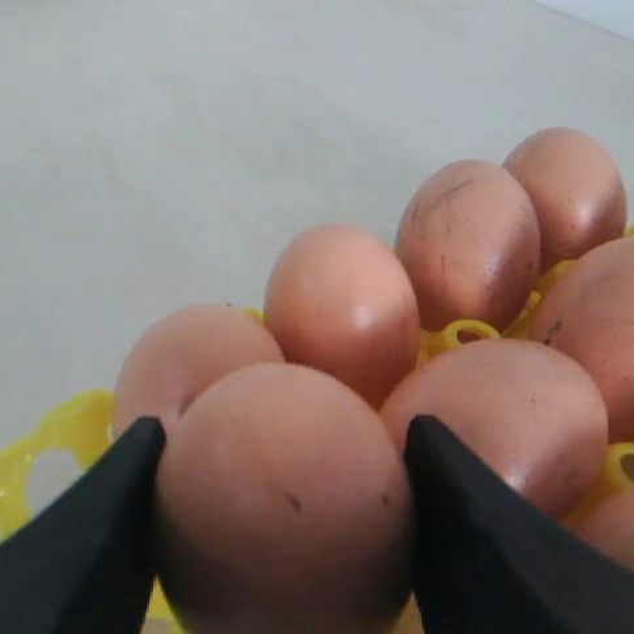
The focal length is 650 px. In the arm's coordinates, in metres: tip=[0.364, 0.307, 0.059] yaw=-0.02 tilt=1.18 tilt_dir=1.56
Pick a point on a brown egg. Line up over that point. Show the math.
Brown egg: pixel (287, 528)
Spot straight below the gripper: (288, 461)
Gap right in the image ≈ -0.001 m
Gap up in the image ≈ -0.024 m
Image right, in the arm's axes = (cos(yaw), sin(yaw)) = (cos(-0.02), sin(-0.02)) = (1.000, -0.020)
Image up, in the arm's axes = (-sin(yaw), cos(yaw)) = (0.020, 1.000)
Move = gap right × image right + gap up × image up = -0.001 × (1.000, -0.020) + (-0.024) × (0.020, 1.000) = (-0.001, -0.024) m
New position = tip + move = (0.364, 0.307) + (-0.001, -0.024) = (0.363, 0.283) m
Distance to move = √((-0.001)² + (-0.024)²) = 0.024 m
Already lined up (within 0.02 m)? 0.024 ≥ 0.02, so no
